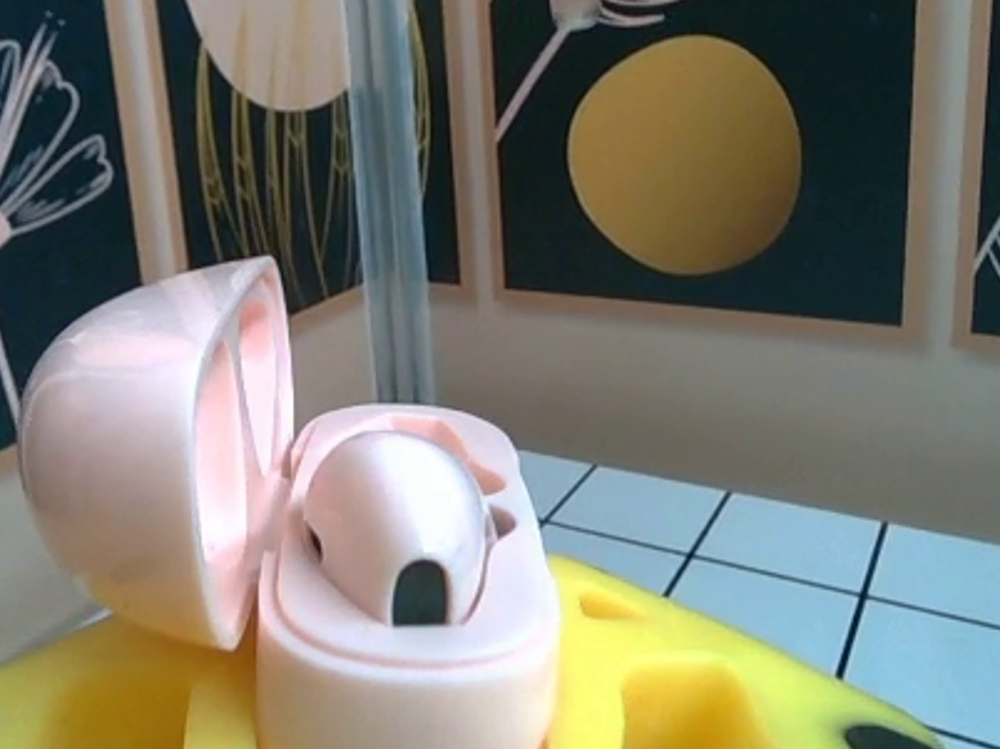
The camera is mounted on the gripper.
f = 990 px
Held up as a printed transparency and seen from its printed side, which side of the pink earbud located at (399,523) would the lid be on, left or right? left
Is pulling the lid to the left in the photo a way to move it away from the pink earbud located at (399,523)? yes
